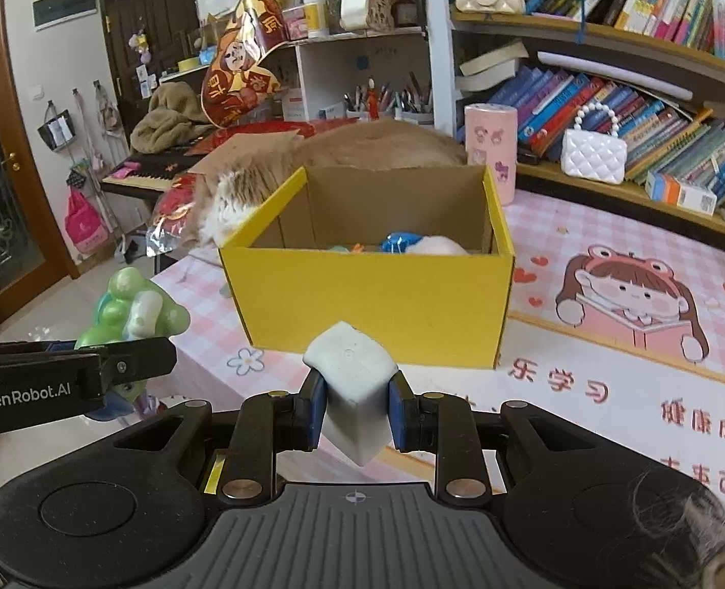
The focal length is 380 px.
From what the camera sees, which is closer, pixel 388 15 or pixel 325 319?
pixel 325 319

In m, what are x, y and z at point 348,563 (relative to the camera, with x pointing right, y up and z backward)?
(-0.002, -0.036, -0.042)

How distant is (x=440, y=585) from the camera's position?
0.124ft

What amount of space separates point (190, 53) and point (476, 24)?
4.333 feet

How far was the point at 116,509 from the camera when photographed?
4.4 cm

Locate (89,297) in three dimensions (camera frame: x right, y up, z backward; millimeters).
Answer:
(-1637, -28, -1863)

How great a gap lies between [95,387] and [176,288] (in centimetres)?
41.5

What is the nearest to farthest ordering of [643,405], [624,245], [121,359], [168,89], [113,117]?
[121,359] → [643,405] → [624,245] → [168,89] → [113,117]

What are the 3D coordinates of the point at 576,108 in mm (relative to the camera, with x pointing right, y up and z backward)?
(392, 335, -551)

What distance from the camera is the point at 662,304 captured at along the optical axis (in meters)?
0.363

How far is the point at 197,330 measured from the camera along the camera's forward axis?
402mm

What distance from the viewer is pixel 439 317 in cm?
29.9

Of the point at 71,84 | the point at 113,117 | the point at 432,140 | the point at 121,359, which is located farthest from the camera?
the point at 113,117

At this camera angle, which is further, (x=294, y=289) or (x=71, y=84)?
(x=71, y=84)

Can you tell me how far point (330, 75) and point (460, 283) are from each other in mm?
896

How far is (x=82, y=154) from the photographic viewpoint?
6.081 ft

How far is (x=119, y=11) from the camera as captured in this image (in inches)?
56.96

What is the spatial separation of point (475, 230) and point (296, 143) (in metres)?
0.333

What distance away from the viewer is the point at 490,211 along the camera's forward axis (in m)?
0.357

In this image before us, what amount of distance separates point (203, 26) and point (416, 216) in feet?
4.375

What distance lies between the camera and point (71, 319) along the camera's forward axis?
5.614ft

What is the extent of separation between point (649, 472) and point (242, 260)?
0.305m

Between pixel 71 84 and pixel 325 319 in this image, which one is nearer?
pixel 325 319
